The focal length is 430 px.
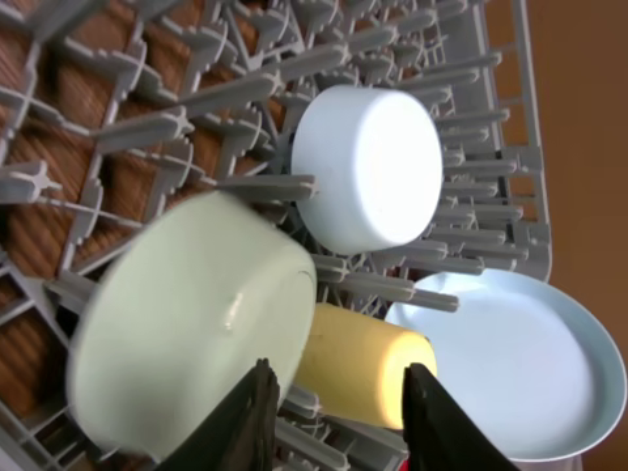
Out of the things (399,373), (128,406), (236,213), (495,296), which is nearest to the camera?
(128,406)

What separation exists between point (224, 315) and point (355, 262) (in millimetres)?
202

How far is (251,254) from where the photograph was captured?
0.608 feet

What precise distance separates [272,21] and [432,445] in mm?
267

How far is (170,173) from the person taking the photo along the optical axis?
243 mm

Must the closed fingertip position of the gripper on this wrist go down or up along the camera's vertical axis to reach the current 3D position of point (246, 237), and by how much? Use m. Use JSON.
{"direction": "up", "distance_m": 0.033}

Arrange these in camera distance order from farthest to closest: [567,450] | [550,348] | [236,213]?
[550,348], [567,450], [236,213]

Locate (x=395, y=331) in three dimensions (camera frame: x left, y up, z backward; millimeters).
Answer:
(-49, -57, -251)

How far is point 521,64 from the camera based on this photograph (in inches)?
15.93

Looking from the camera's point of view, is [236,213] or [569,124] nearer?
[236,213]

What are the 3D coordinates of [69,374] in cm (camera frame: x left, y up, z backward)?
(8.3, -4.7, -14.9)

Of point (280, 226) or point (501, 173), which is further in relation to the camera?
point (501, 173)

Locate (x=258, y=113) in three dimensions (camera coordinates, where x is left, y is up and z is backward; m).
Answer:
(0.034, 0.075, -0.264)

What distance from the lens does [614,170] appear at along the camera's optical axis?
0.534m

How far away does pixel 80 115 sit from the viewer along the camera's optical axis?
22.3 centimetres

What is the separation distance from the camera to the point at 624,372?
0.986 feet

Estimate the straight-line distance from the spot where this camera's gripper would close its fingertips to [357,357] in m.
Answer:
0.155

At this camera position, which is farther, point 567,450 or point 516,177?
point 516,177

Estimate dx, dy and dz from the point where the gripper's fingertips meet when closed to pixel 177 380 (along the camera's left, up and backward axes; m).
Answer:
(0.057, -0.021, -0.069)

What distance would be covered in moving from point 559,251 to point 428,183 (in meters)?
0.490

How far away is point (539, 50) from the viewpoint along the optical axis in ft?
1.689

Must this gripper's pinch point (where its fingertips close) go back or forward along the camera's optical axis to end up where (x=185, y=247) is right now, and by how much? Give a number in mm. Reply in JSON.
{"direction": "forward", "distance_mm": 70}

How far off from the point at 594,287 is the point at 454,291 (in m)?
0.399

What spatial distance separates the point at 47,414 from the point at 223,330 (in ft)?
0.388

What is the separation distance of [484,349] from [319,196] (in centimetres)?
21.0

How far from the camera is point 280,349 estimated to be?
20.1cm

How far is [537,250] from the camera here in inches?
19.52
